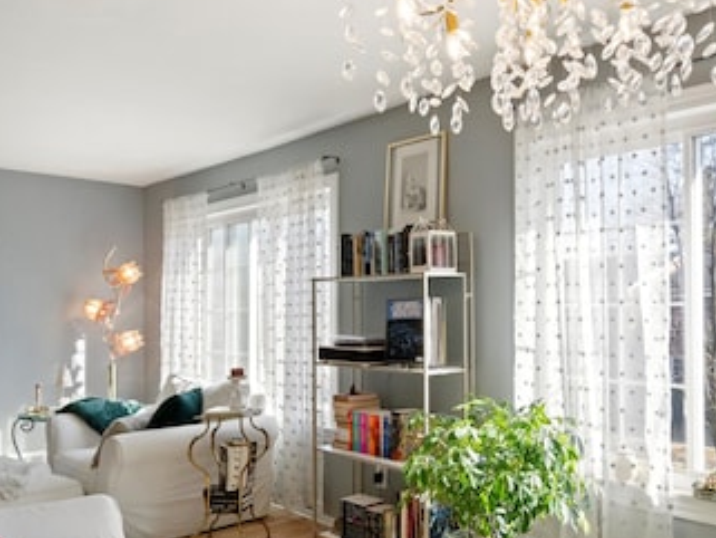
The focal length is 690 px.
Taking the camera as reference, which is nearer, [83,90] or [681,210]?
[681,210]

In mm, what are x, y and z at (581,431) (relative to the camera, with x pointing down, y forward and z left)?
(710, 2911, -974)

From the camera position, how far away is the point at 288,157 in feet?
16.4

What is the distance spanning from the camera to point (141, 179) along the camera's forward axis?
6.43 metres

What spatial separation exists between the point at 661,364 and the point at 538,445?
1.94 feet

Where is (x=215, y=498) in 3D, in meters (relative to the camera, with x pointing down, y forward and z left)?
(1.32, 4.02, 0.80)

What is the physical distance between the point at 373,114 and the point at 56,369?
3630 mm

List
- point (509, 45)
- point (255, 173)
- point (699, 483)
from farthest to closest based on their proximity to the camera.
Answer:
point (255, 173)
point (699, 483)
point (509, 45)

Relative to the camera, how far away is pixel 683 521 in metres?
2.64

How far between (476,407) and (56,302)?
438 centimetres

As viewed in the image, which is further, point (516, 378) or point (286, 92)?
point (286, 92)

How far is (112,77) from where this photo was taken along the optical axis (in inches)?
148

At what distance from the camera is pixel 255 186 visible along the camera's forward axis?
5.30 meters

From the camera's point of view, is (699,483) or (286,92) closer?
(699,483)

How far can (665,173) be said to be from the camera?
2691 millimetres

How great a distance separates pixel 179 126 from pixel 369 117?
1.28 meters

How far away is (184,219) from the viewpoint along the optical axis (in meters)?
6.04

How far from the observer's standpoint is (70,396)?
6061mm

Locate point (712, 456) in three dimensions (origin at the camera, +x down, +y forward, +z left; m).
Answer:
(0.77, 2.69, -1.46)

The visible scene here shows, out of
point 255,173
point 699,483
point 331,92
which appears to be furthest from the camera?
point 255,173

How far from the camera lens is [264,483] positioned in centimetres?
457

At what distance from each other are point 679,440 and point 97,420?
12.3 ft

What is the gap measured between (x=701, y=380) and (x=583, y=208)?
2.87ft
